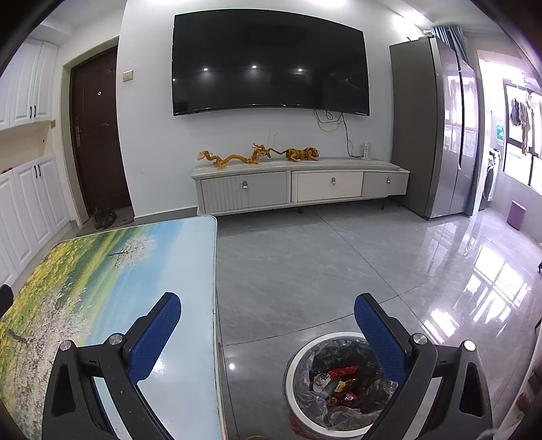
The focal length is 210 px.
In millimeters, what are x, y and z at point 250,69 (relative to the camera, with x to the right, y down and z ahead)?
(-119, -1153, 1103)

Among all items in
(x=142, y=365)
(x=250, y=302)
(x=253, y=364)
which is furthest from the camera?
(x=250, y=302)

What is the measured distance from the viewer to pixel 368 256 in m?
1.104

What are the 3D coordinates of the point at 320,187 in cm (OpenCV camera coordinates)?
(38.2, -35.2, 143.5)

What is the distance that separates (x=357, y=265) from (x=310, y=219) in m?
0.573

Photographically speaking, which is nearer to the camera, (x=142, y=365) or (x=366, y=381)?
(x=142, y=365)

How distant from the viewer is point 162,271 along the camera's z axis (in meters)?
0.319

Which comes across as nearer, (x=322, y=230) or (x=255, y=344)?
(x=255, y=344)

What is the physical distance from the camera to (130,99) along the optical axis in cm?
103.6

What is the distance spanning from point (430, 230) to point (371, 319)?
1808mm

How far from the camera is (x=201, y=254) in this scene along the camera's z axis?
36.1cm

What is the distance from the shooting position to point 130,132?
116.6 centimetres

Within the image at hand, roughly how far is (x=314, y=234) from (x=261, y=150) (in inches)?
27.21

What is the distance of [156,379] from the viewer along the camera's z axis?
0.520 ft

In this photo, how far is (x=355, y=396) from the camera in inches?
13.86

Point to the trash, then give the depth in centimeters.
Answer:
[340, 382], 37.1 centimeters

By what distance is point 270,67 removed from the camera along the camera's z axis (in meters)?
1.120

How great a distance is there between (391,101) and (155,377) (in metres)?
2.372
